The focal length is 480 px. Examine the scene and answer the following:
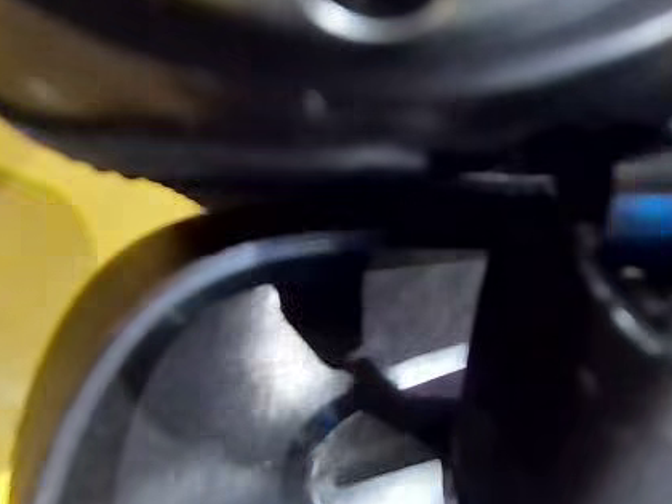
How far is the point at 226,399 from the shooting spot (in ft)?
0.285

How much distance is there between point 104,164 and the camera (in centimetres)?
6.7

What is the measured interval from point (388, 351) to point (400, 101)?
0.177ft

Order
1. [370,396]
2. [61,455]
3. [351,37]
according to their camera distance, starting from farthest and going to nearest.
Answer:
[370,396] > [61,455] > [351,37]

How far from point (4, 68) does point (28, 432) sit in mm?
53

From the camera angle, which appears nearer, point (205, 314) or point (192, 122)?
point (192, 122)

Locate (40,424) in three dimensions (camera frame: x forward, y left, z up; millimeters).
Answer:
(72, 43, -26)

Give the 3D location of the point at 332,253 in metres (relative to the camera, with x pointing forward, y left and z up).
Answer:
(0.077, 0.001, 0.000)

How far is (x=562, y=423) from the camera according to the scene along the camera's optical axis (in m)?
0.053

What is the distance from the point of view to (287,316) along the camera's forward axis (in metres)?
0.086

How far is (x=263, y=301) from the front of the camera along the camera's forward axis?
0.084 m

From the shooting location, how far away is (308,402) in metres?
0.092

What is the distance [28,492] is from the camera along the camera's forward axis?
0.070m

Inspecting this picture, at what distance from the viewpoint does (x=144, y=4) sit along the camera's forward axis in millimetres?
41

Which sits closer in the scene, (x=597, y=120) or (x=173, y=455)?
(x=597, y=120)

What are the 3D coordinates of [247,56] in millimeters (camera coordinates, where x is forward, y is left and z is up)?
(49, 8, 18)

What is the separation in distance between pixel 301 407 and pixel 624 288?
0.207 feet

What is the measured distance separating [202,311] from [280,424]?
29 mm

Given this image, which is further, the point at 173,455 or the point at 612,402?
the point at 173,455

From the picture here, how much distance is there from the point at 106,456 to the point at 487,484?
0.203 ft

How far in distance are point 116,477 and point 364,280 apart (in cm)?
5.4

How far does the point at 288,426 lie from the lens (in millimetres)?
92

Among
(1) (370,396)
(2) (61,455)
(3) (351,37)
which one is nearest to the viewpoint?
(3) (351,37)
